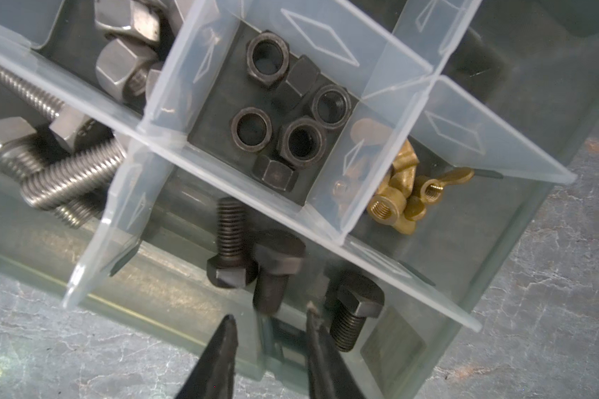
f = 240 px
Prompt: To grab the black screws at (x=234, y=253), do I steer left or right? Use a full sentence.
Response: Relative to the gripper, the black screws at (x=234, y=253) is on the left.

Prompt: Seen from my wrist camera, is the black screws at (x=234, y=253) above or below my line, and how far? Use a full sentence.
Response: The TCP, moving up or down in the tool frame to center on the black screws at (x=234, y=253), needs to go 0.009 m up.

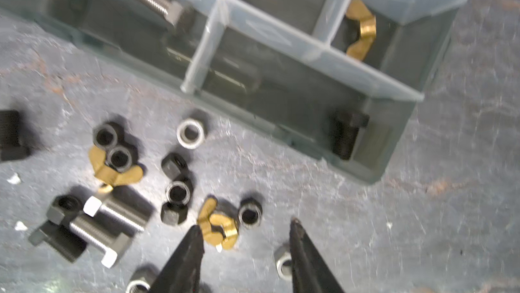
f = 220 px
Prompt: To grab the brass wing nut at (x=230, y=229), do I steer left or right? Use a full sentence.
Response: Relative to the gripper, the brass wing nut at (x=230, y=229) is on the left.

